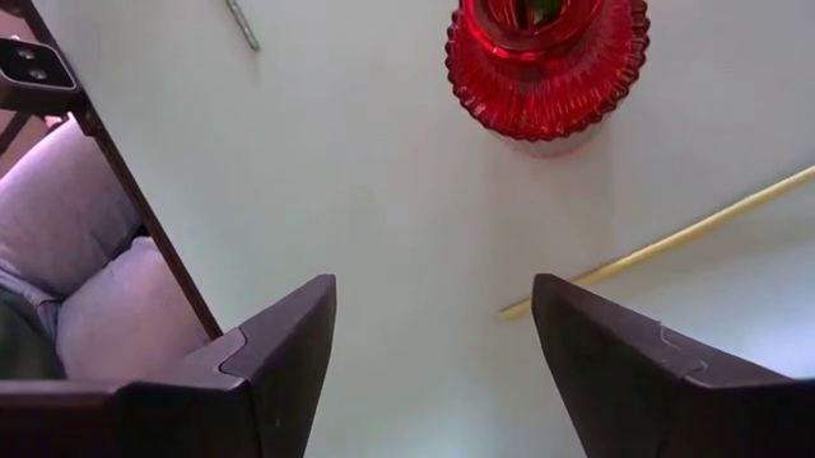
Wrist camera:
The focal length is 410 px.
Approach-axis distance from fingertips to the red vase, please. around 0.4 inches
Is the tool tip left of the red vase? yes
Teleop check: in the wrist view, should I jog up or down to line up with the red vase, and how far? up by 2.3 inches
